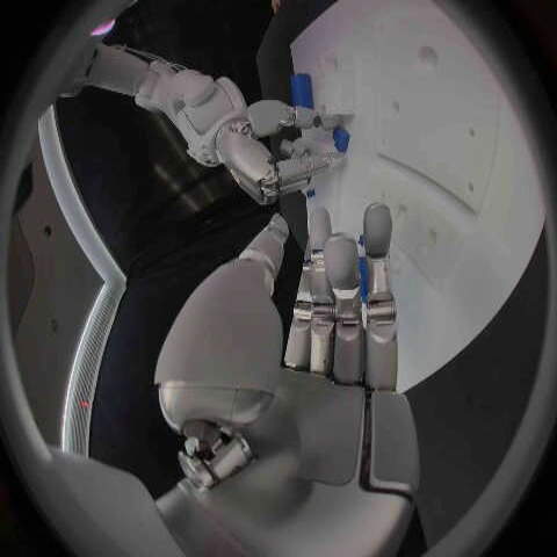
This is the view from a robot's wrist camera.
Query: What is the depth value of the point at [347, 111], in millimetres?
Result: 129 millimetres
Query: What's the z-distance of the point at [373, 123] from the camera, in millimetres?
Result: 115 millimetres
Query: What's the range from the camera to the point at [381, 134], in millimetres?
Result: 111 millimetres
